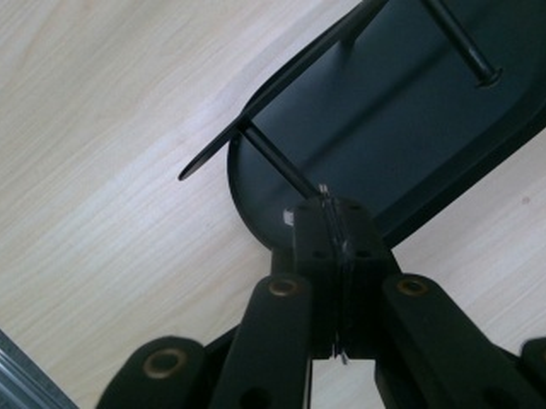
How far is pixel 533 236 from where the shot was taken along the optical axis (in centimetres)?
29.5

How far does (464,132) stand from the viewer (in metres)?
0.283

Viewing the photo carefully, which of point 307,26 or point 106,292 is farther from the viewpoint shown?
point 106,292

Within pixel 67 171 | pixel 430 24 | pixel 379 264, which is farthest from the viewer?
pixel 67 171

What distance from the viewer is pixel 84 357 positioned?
0.318 metres

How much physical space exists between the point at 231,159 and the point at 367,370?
0.700 feet

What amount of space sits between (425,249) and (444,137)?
3.62 inches

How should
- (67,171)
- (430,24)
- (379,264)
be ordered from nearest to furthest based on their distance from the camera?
1. (379,264)
2. (430,24)
3. (67,171)

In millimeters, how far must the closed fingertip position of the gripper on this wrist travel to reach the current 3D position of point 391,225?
201

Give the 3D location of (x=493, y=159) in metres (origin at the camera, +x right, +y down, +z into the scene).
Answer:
(0.176, -0.036, 0.285)

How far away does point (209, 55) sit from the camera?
28.1 cm

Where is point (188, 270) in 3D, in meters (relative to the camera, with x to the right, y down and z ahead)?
(-0.068, 0.053, 0.305)

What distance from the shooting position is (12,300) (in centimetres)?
31.2

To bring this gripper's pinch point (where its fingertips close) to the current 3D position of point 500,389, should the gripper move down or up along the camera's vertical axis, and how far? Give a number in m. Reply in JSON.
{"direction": "down", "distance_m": 0.017}

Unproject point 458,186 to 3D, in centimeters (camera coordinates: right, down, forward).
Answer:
(14.8, -1.4, 28.9)

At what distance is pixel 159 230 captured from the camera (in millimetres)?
301

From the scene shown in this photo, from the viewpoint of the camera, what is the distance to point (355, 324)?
0.266ft

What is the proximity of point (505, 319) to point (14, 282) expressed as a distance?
0.411 metres

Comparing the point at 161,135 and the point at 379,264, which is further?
the point at 161,135

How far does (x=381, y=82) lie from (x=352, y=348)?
242 mm

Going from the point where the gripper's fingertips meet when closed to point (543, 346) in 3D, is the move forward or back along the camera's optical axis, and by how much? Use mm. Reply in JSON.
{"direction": "back", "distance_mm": 58}

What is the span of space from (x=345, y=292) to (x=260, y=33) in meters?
0.249

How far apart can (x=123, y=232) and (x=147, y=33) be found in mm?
154

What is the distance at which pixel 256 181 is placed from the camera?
29.2 centimetres

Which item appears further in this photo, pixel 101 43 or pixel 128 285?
pixel 128 285

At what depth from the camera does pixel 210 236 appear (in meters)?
0.300

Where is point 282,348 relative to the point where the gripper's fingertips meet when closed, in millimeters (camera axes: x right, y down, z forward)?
(-14, 15, -56)
